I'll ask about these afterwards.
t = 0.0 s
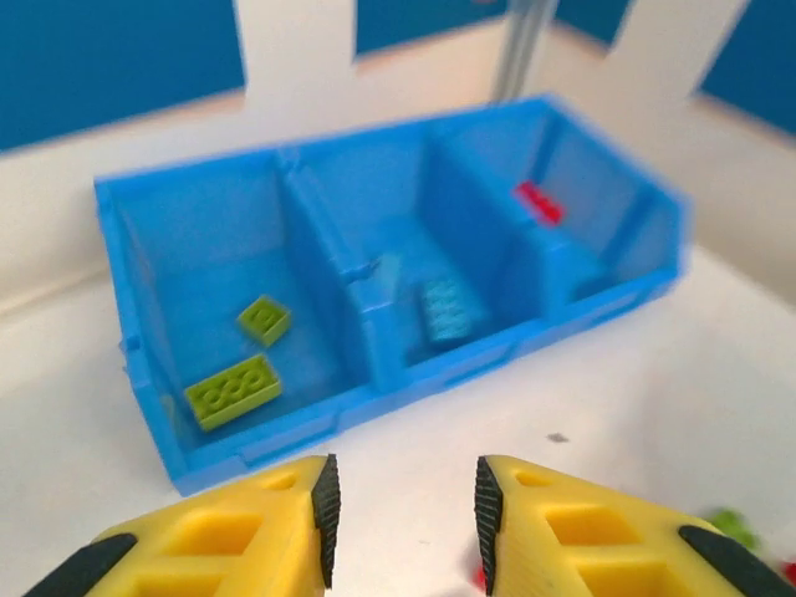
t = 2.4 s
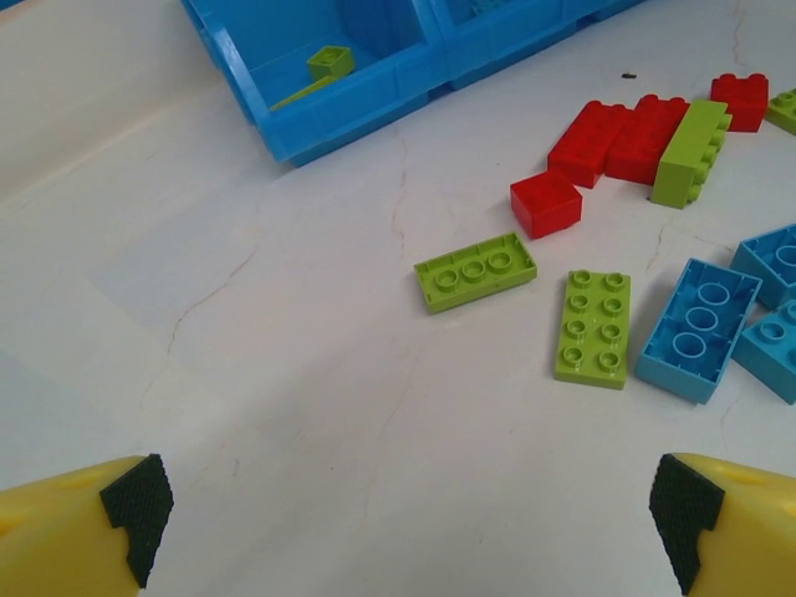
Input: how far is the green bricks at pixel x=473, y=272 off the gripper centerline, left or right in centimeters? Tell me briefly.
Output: Probably 4.0 cm to the right.
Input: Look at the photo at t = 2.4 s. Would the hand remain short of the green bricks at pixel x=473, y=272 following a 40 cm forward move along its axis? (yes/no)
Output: no
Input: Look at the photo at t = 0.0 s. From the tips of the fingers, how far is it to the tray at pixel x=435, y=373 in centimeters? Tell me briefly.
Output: About 26.8 cm.
